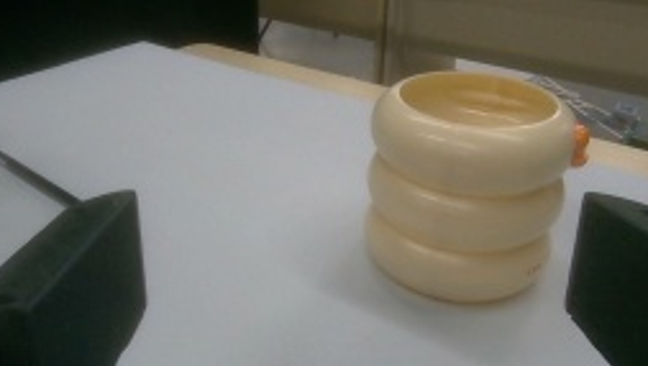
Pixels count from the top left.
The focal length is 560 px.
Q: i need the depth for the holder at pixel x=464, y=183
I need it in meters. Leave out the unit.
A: 0.254
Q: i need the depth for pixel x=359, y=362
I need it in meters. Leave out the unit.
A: 0.261
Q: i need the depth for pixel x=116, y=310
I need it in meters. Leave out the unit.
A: 0.085
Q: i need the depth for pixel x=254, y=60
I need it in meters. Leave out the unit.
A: 0.672
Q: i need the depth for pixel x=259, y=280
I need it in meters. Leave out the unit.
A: 0.309
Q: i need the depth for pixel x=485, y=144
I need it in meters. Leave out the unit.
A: 0.246
